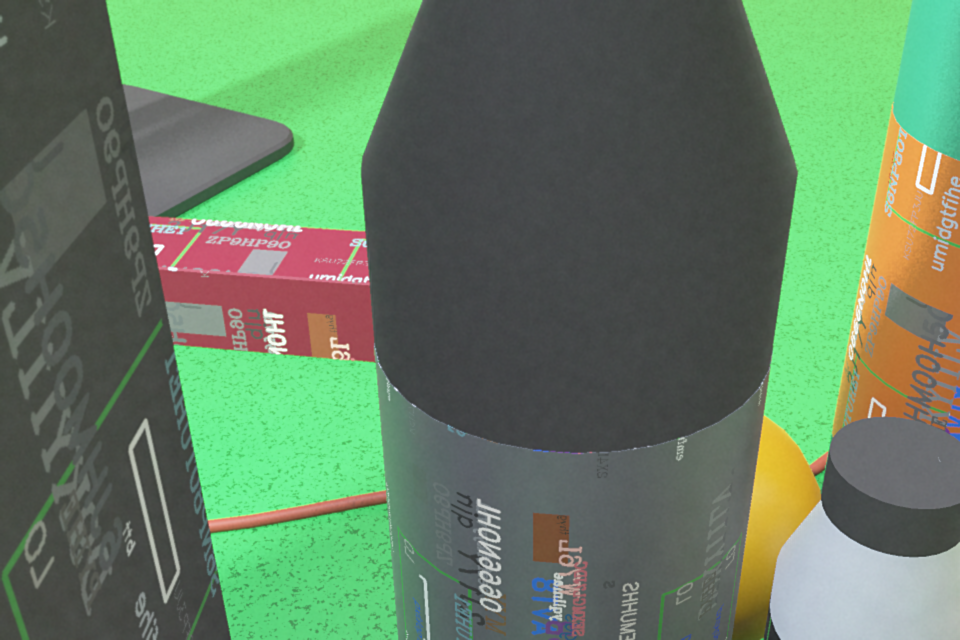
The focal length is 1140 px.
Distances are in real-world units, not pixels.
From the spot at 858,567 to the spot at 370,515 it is one hundred ninety-nine millimetres.
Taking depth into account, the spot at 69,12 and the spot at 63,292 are thirty-one millimetres apart.
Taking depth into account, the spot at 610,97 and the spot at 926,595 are one hundred thirty-five millimetres apart.
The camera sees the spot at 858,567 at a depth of two hundred thirty-seven millimetres.
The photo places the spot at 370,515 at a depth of three hundred ninety-seven millimetres.
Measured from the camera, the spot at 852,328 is three hundred forty-four millimetres away.
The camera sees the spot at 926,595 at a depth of two hundred thirty-five millimetres.
